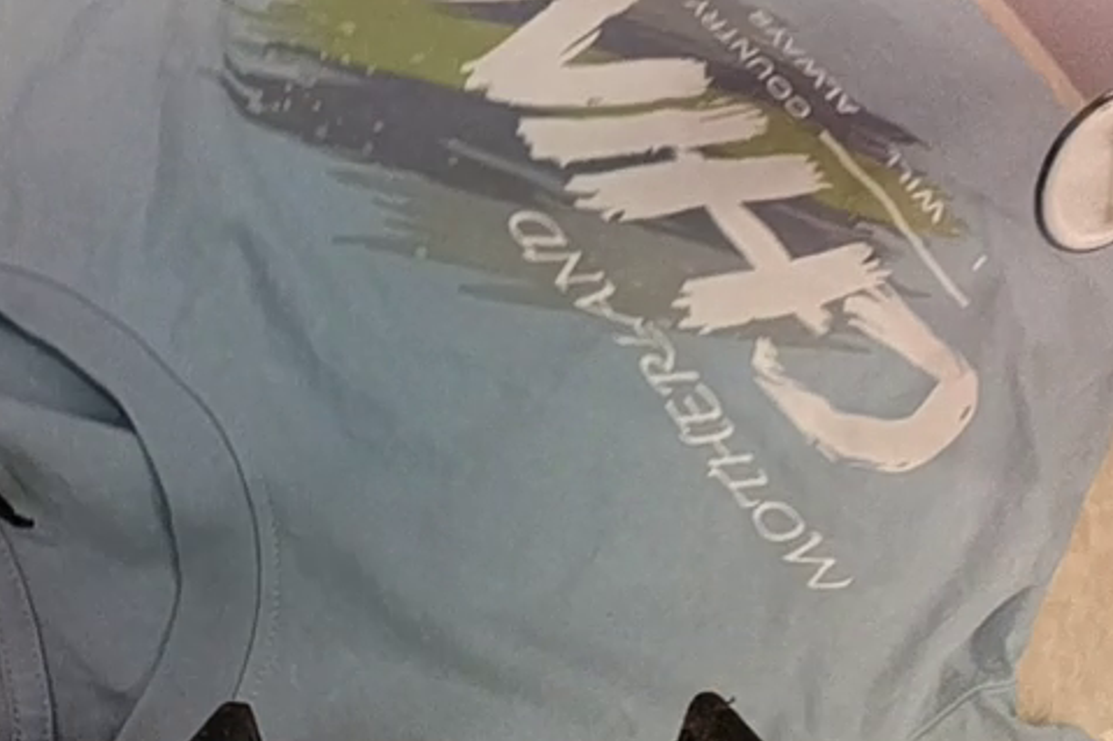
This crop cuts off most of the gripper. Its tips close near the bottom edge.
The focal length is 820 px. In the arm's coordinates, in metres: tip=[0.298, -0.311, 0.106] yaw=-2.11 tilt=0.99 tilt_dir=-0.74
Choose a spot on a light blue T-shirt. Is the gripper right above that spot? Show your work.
Light blue T-shirt: at (449, 226)
Going straight down, the gripper lands at: (354, 739)
Error right in the picture ~ 0.025 m
Error up in the picture ~ 0.145 m
Picture right, in the arm's axes = (cos(yaw), sin(yaw)) = (cos(-2.11), sin(-2.11)) = (-0.513, -0.858)
Picture up, in the arm's axes = (-sin(yaw), cos(yaw)) = (0.858, -0.513)
Move = error right * picture right + error up * picture up = 0.025 * (-0.513, -0.858) + 0.145 * (0.858, -0.513) = (0.112, -0.096) m
New position = tip + move = (0.298, -0.311) + (0.112, -0.096) = (0.410, -0.407) m
Distance to move = sqrt(0.112**2 + (-0.096)**2) = 0.148 m
Lined up (within 0.02 m)? 0.148 >= 0.02, so no
